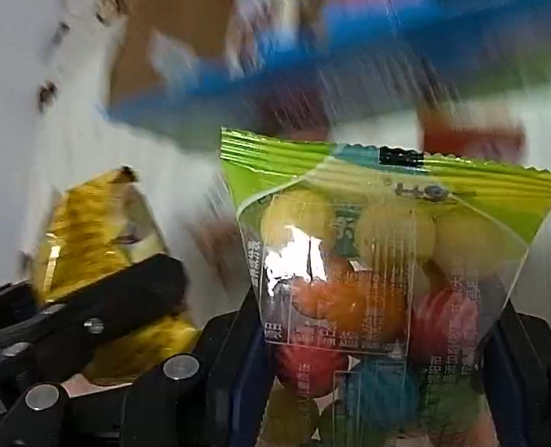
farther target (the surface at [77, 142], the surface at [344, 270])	surface at [77, 142]
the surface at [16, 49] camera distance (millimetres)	1206
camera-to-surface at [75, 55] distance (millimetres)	1218
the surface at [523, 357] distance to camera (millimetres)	78
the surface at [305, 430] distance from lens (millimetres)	98
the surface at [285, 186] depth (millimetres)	93
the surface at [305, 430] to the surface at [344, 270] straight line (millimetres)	38
